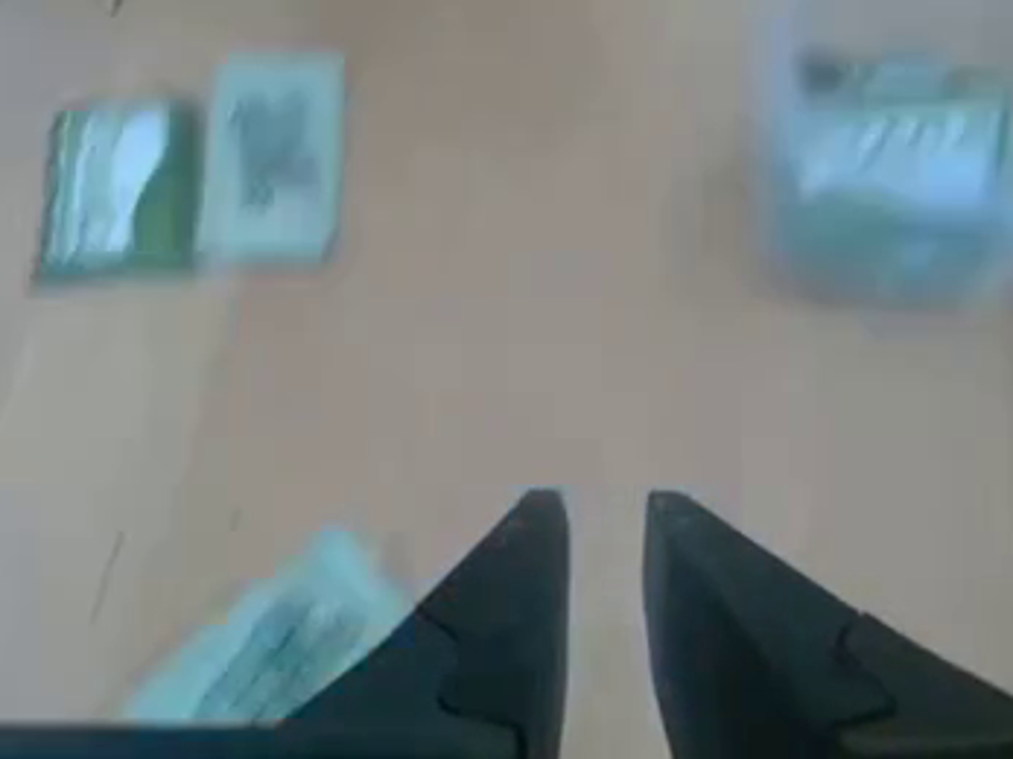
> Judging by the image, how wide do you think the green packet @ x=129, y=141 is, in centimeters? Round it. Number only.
4
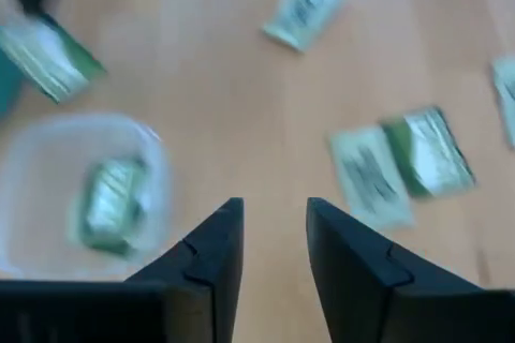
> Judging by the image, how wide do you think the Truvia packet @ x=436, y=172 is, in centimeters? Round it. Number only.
4
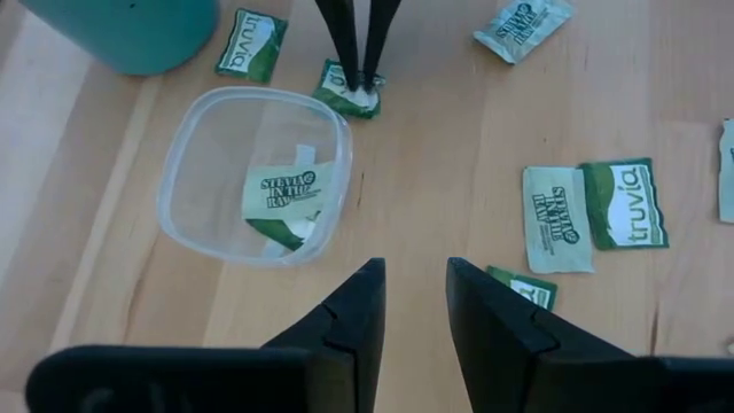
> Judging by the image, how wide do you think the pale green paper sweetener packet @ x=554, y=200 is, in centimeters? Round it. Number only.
3
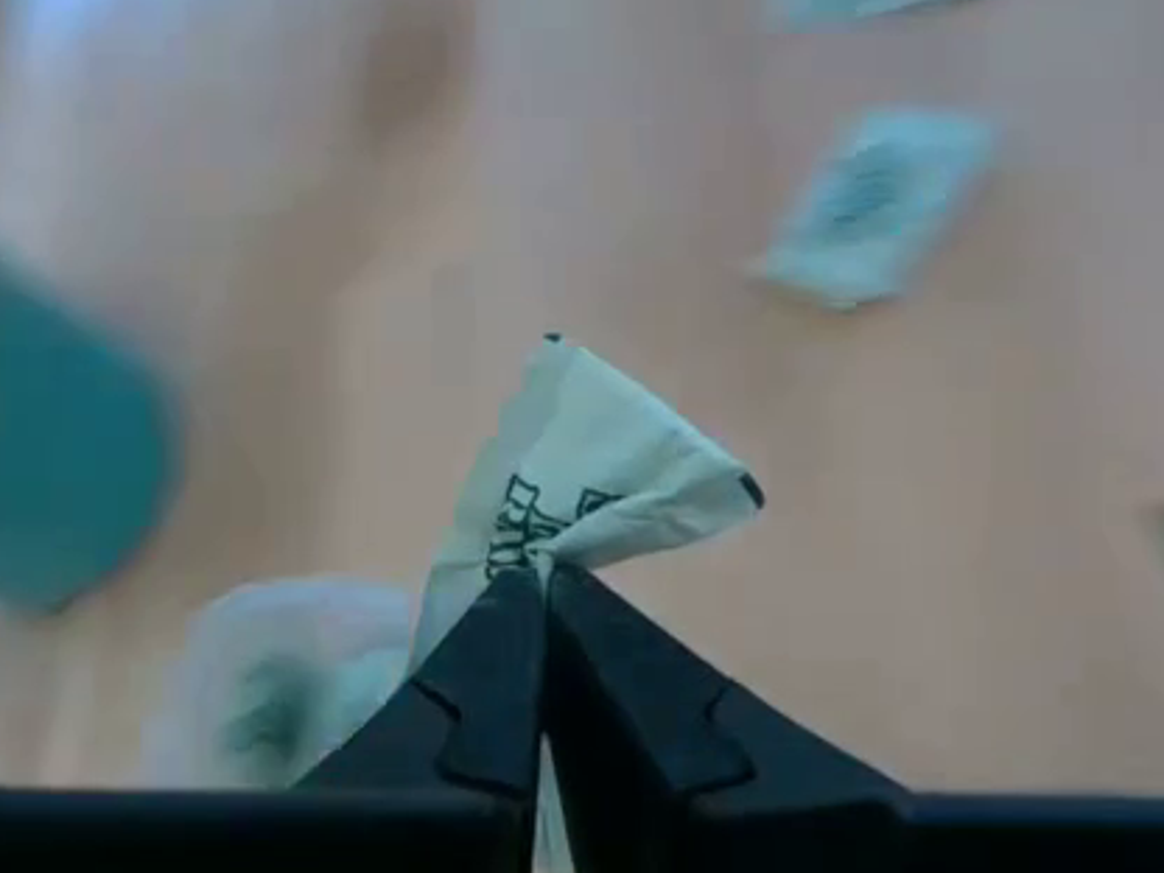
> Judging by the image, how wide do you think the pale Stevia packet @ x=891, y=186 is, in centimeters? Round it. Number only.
4
